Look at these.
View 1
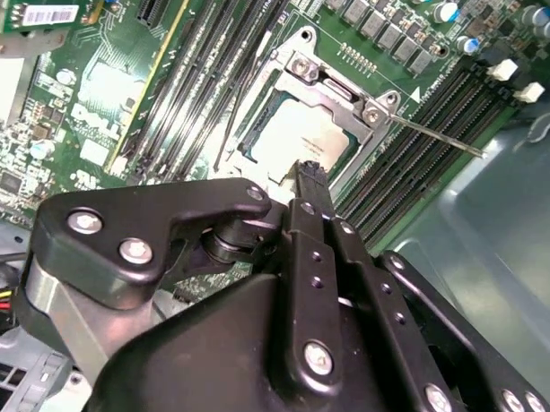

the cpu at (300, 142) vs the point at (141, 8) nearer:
point at (141, 8)
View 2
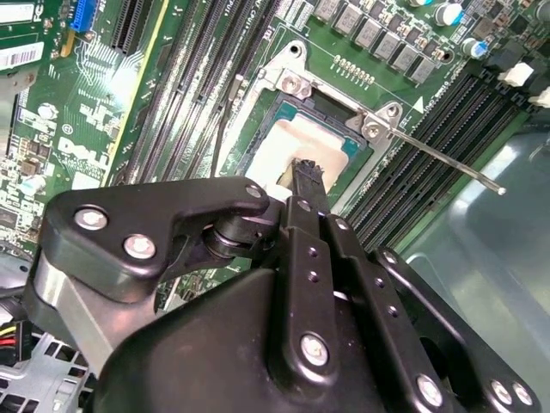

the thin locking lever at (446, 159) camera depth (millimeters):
174
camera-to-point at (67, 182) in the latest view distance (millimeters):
187
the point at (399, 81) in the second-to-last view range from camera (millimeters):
184
